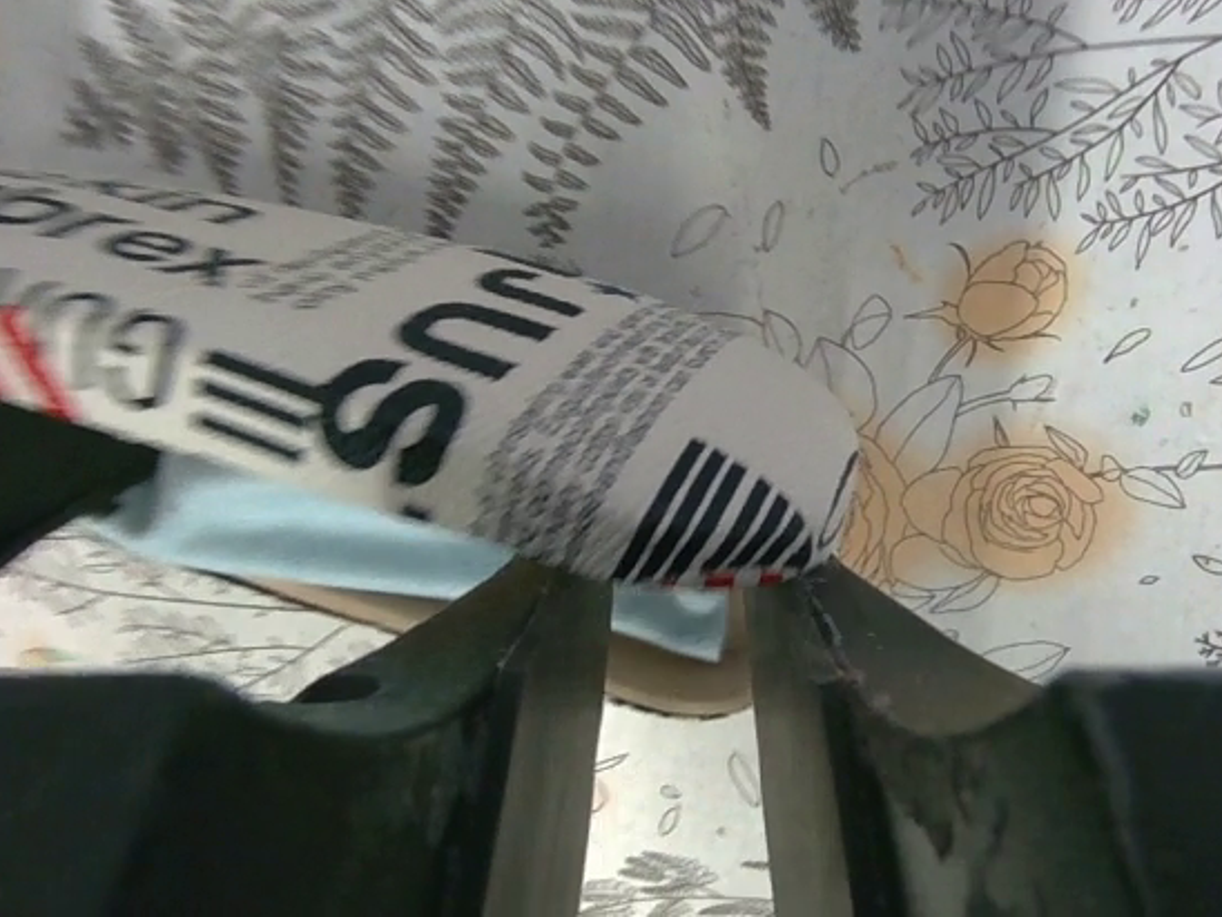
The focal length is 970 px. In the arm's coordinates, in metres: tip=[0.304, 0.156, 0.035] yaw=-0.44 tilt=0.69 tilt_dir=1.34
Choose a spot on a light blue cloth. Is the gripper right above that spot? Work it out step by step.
Light blue cloth: at (221, 520)
Going straight down, the gripper lands at: (708, 452)
Offset right in the picture ≈ -0.091 m
Offset up in the picture ≈ -0.013 m
Picture right, in the arm's axes = (cos(yaw), sin(yaw)) = (cos(-0.44), sin(-0.44)) = (0.905, -0.426)
Picture up, in the arm's axes = (-sin(yaw), cos(yaw)) = (0.426, 0.905)
Move = offset right × picture right + offset up × picture up = -0.091 × (0.905, -0.426) + (-0.013) × (0.426, 0.905) = (-0.088, 0.027) m
Target = tip + move = (0.304, 0.156) + (-0.088, 0.027) = (0.216, 0.183) m
Distance to move = √((-0.088)² + 0.027²) = 0.092 m
Lined up (within 0.02 m)? 0.092 ≥ 0.02, so no
